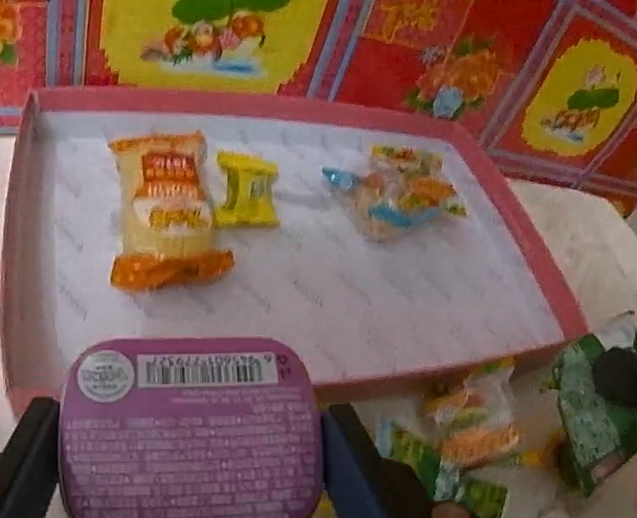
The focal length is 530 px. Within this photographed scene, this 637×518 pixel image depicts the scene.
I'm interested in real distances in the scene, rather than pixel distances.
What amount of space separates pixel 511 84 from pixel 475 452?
0.256 metres

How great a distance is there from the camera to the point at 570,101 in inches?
14.35

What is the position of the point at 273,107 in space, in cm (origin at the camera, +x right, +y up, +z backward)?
(-2.4, 8.9, -29.7)

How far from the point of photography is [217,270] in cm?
21.9

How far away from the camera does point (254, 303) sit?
0.760 ft

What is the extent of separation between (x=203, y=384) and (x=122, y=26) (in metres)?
0.199

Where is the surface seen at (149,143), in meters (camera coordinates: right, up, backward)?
(-0.082, 0.058, -0.246)

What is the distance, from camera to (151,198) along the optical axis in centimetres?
21.9

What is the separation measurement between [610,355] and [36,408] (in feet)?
0.642

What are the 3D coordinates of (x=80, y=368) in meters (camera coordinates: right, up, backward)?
(-0.051, -0.024, -0.104)

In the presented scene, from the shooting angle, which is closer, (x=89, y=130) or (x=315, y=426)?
(x=315, y=426)

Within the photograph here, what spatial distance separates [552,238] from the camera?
1.214 feet

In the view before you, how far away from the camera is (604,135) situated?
16.05 inches

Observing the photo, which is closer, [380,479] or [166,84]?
[380,479]

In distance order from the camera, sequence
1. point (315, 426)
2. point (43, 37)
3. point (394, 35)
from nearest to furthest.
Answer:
point (315, 426) < point (43, 37) < point (394, 35)

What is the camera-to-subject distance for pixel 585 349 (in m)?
0.193

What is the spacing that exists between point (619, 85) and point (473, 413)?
316 millimetres

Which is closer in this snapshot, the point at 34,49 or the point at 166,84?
the point at 34,49

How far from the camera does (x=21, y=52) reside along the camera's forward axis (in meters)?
0.217

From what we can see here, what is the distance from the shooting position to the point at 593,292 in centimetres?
34.7

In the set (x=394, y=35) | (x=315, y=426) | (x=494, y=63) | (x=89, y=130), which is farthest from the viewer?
(x=494, y=63)

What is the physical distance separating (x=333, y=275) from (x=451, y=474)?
0.116 meters

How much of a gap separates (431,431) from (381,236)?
0.370ft
